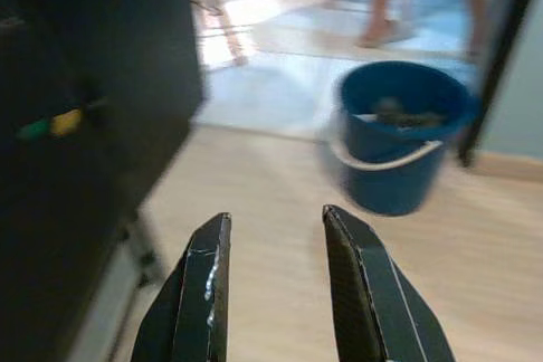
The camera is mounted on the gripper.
For a 500 mm opening, is the bucket at pixel x=391, y=163 narrow enough? Format: JSON
Answer: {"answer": true}
What is the distance between the camera and the bucket at pixel x=391, y=163 (mm)? Format: JSON
Answer: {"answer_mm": 893}
What's the biggest dimension of the bucket at pixel x=391, y=163 (mm)? Format: JSON
Answer: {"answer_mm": 334}
